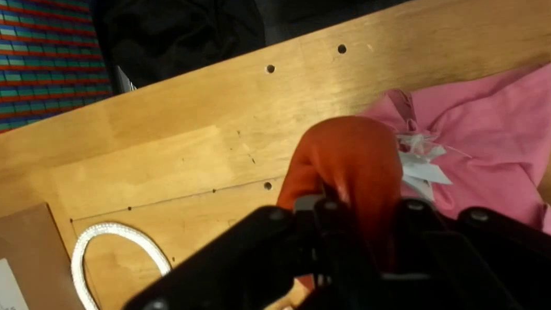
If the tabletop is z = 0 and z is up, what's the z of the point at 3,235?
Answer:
around 7.4 cm
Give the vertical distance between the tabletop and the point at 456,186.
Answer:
around 4.0 cm
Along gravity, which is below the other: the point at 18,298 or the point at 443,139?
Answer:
the point at 443,139
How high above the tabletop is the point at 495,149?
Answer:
around 4.0 cm
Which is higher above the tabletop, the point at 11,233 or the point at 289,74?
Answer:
the point at 11,233
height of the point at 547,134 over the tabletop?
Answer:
around 3.9 cm
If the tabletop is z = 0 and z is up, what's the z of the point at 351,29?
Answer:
around 0.0 cm
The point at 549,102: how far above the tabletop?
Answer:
around 3.5 cm
